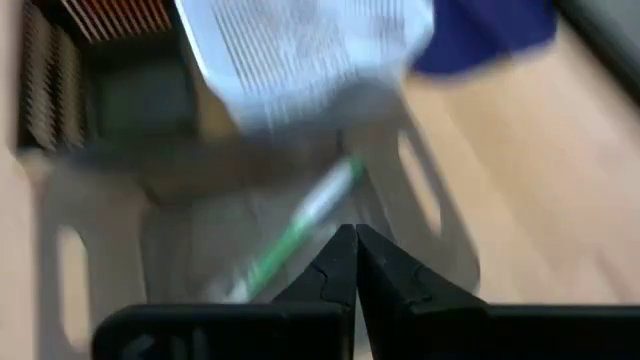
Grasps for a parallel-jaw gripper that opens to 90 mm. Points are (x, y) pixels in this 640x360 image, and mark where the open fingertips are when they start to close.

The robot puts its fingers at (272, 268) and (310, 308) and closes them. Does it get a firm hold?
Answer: No

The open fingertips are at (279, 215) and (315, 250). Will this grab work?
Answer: Yes

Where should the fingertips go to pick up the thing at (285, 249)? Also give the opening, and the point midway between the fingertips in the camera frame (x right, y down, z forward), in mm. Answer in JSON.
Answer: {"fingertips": [[274, 220], [312, 255]], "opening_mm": 38, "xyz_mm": [-20, 40, 228]}

